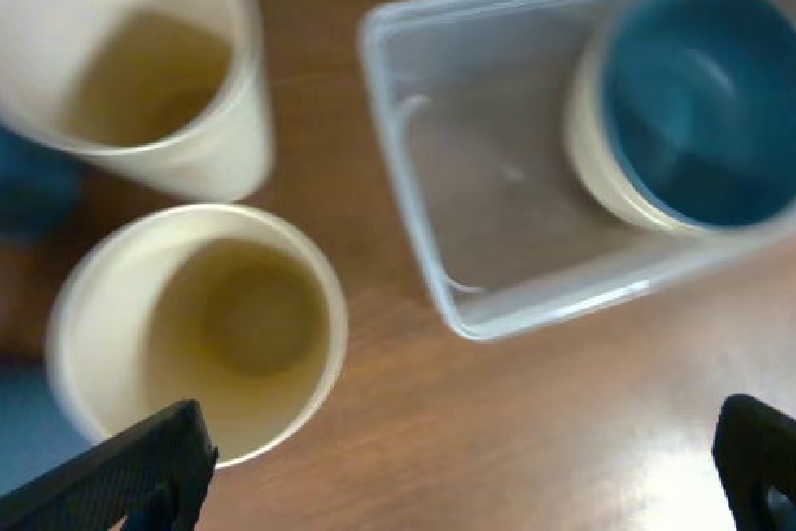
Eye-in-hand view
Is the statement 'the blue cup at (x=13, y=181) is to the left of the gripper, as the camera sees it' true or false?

True

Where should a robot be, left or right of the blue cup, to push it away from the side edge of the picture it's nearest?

Left

